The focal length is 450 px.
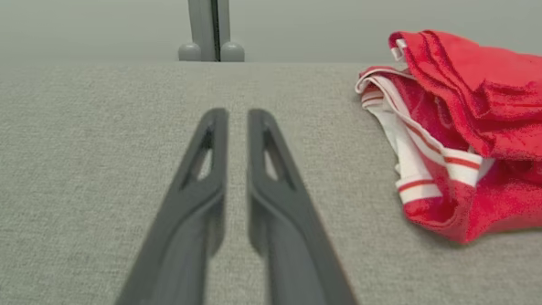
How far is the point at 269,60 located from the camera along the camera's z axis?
2.392ft

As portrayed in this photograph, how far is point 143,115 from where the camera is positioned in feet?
1.139

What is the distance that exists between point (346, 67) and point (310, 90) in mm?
66

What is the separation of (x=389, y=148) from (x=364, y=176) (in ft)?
0.122

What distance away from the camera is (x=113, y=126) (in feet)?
1.096

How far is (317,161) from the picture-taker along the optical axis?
12.04 inches

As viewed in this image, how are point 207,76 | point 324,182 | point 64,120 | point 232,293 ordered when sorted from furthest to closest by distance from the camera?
point 207,76 → point 64,120 → point 324,182 → point 232,293

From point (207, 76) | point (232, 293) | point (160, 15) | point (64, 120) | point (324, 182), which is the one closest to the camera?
point (232, 293)

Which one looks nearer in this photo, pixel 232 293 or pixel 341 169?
pixel 232 293

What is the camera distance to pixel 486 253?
0.833 ft

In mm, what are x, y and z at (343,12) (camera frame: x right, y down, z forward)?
(110, -215, 667)

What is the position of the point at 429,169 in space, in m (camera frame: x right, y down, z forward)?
(0.095, 0.009, 0.278)

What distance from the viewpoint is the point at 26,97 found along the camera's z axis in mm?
374

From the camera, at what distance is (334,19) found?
0.676 m

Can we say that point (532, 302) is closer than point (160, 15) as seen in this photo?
Yes

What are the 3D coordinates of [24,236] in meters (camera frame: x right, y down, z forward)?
(-0.141, 0.048, 0.253)

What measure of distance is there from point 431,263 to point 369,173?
70mm

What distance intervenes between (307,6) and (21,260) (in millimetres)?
544

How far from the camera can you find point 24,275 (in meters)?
0.235

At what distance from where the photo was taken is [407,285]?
237mm

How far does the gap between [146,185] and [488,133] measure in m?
0.205

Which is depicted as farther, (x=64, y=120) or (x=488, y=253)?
(x=64, y=120)

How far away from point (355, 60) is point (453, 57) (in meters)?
0.437
